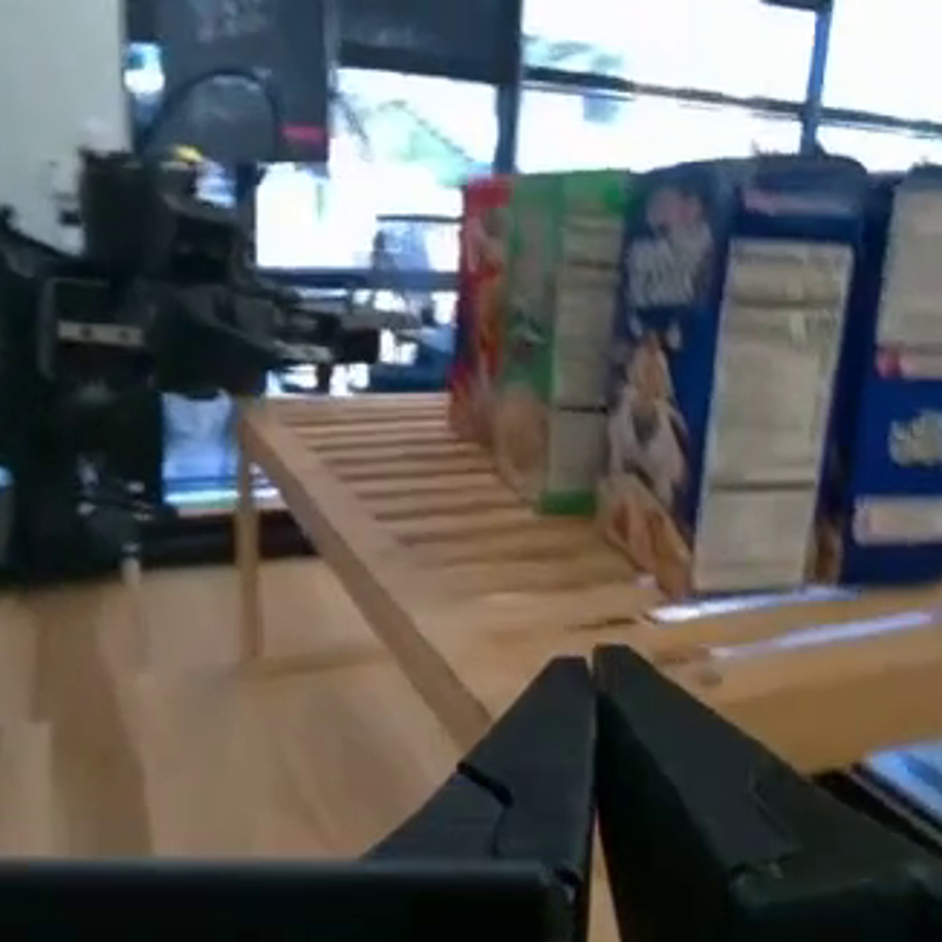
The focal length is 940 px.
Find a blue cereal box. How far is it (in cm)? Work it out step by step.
Pixel: (738, 244)
Opposite edges: (689, 593), (752, 159)
Apparent size = √((752 − 689)² + (593 − 159)²) = 439 px
Physical size ≈ 11.8 cm
Depth = focal length × physical size / apparent size = 940 × 11.8 / 439 = 25.3 cm
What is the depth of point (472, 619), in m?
0.257
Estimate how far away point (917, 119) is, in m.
4.034
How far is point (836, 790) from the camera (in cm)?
49.0
